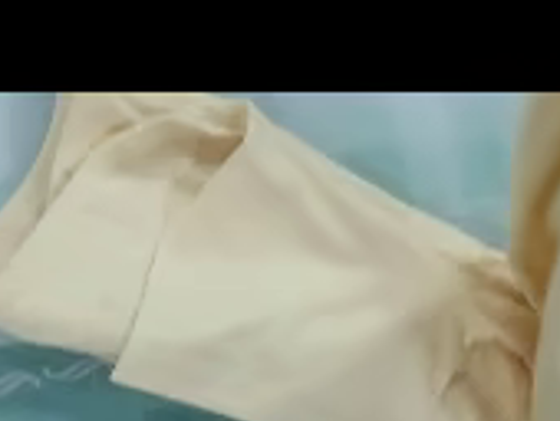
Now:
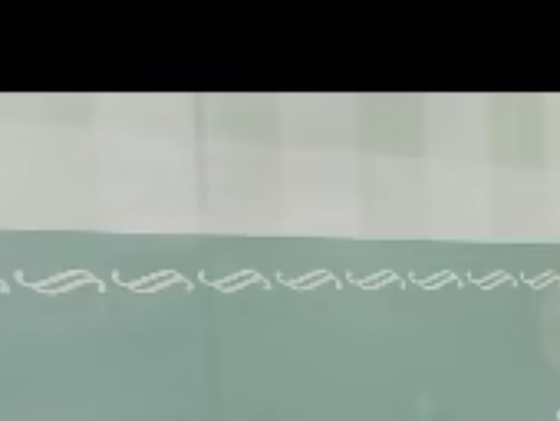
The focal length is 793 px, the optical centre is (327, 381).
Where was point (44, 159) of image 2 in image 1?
out of view
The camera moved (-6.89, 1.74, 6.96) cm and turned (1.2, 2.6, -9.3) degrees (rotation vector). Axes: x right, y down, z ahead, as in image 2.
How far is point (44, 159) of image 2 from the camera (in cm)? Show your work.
Match in image 1: out of view, so can't triangulate
Depth ~ 29.5 cm
